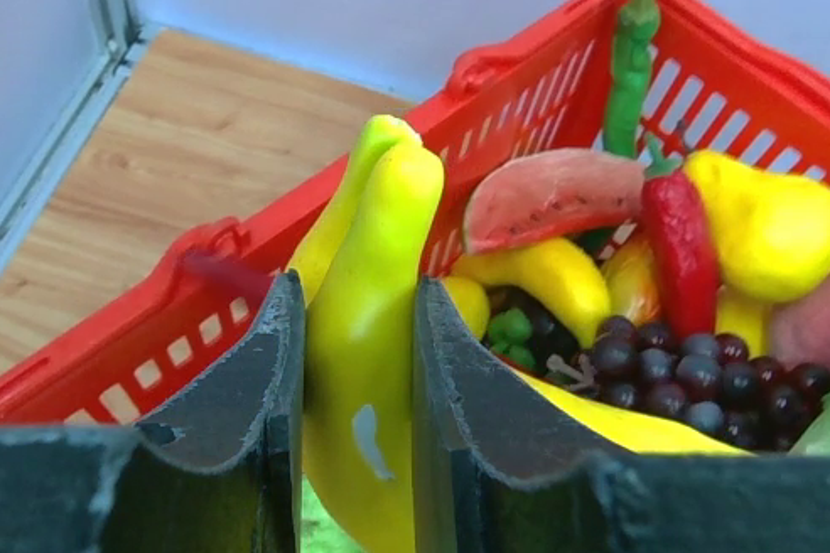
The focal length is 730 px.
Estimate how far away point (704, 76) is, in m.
0.406
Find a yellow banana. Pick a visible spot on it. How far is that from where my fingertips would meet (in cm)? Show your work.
Where the fingertips would meet: at (367, 294), depth ≈ 14.9 cm
Yellow banana: at (363, 304), depth ≈ 13.0 cm
Forward = object depth - fingertip depth = 13.0 - 14.9 = -1.9 cm
Right of the fingertips ≈ 0.0 cm
Down from the fingertips ≈ 0.0 cm
Straight-line distance = √(forward² + right² + down²) = √((-1.9)² + 0.0² + 0.0²) = 1.9 cm
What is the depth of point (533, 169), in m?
0.437
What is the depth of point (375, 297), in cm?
13.1
